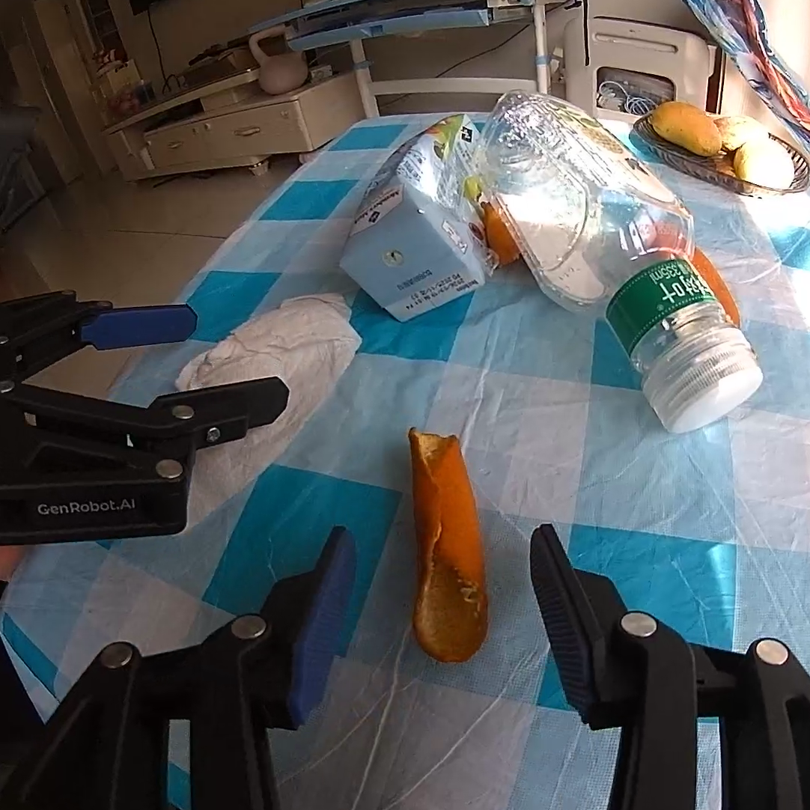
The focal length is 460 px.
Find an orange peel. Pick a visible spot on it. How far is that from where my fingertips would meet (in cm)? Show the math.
Where the fingertips would meet: at (447, 552), depth ≈ 12.9 cm
Orange peel: at (448, 561), depth ≈ 11.5 cm
Ahead = object depth - fingertip depth = 11.5 - 12.9 = -1.4 cm
Right of the fingertips ≈ 0.0 cm
Down from the fingertips ≈ -0.2 cm
Total distance = √(ahead² + right² + down²) = √((-1.4)² + 0.0² + (-0.2)²) = 1.4 cm
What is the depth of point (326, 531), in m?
0.144
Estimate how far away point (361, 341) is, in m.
0.192
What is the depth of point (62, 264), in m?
1.508
